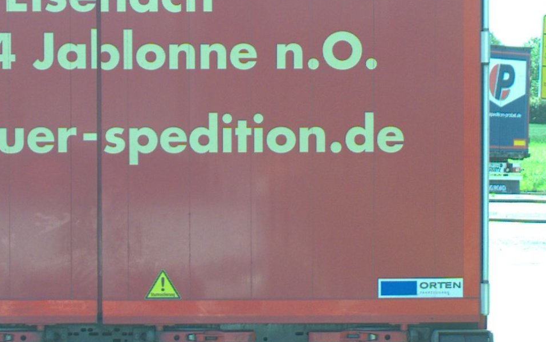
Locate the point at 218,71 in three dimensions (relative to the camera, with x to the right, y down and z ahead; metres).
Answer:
(-0.18, -0.33, 6.47)

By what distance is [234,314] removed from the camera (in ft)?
20.7

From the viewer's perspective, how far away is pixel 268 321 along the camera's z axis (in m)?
6.34

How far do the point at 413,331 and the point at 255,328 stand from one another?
0.52 meters

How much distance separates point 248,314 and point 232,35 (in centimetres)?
90

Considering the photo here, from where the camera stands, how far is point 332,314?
6.31 meters

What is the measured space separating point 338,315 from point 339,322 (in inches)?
0.9

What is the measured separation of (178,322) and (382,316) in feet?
2.16

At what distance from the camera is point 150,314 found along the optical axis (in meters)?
6.28

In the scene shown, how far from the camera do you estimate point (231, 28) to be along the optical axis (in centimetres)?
641

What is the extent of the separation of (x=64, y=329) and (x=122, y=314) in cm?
19

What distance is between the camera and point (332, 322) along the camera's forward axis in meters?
6.32

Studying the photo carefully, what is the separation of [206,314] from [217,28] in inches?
36.5

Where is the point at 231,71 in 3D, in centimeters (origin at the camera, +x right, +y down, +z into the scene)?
(-14, -33, 651)

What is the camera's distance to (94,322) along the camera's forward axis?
6275 millimetres

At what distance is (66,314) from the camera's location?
20.6 feet

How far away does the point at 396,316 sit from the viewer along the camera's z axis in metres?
6.35

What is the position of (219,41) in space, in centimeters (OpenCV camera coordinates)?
(-17, -42, 632)
